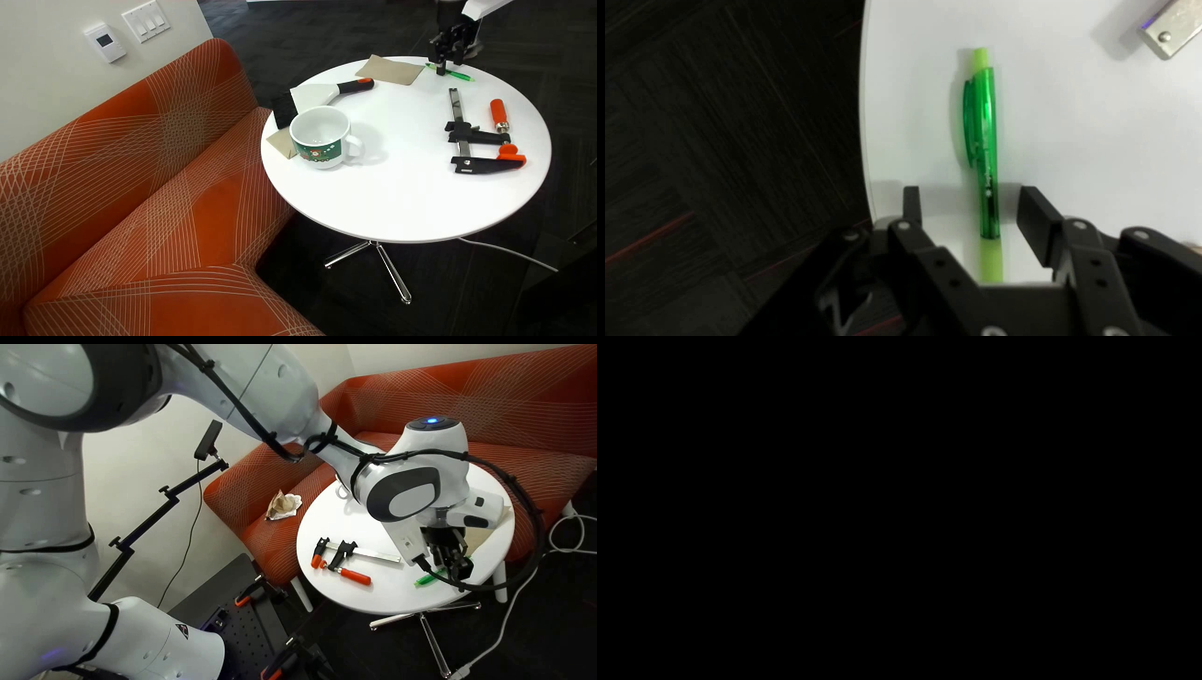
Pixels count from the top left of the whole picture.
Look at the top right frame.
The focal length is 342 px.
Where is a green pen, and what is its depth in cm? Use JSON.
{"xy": [988, 140], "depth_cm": 16.1}
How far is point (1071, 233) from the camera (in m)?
0.119
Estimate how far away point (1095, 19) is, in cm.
15.1
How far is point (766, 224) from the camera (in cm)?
91.8
